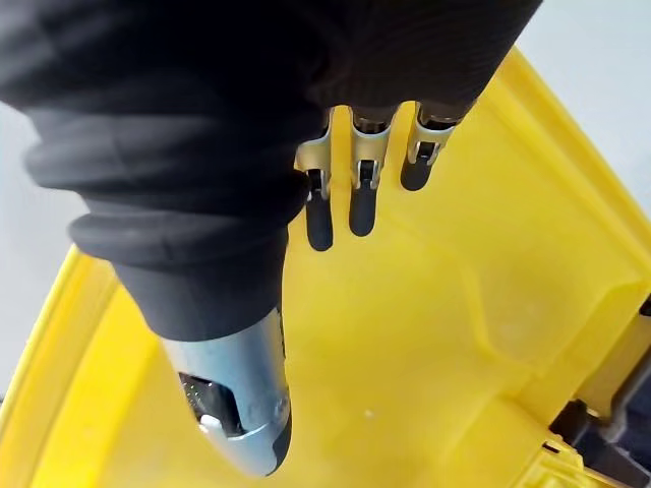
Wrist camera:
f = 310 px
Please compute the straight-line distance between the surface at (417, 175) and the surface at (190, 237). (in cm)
About 11.8 centimeters apart.

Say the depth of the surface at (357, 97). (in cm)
Close to 7.7 centimeters.

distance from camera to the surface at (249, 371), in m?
Roughly 0.070 meters.

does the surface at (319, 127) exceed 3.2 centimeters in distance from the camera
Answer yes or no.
Yes

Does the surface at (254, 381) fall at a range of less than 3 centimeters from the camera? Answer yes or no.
No

